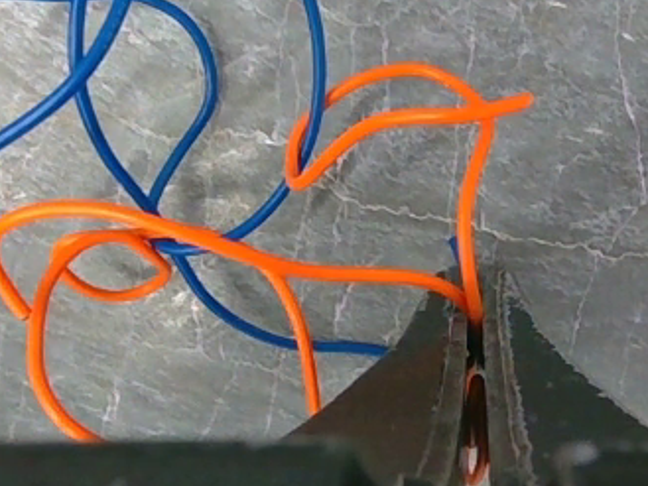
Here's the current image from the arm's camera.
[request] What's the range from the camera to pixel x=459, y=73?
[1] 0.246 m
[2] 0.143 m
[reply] [2] 0.143 m
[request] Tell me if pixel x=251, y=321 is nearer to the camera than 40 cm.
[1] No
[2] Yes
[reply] [2] Yes
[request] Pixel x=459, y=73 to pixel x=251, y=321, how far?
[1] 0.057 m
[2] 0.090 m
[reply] [1] 0.057 m
